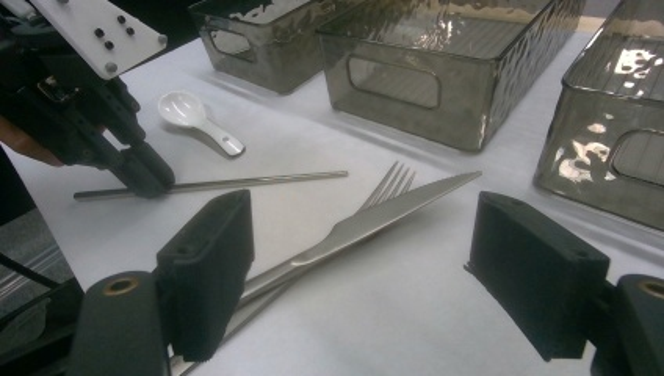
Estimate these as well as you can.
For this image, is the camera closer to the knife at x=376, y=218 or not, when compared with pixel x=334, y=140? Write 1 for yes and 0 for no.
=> 1
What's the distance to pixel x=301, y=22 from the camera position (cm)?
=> 34.3 cm
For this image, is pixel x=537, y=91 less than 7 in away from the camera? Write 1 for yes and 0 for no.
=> 0
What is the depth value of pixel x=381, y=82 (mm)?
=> 272 mm
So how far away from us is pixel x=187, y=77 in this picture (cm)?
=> 44.5 cm
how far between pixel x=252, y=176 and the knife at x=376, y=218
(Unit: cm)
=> 12.3 cm
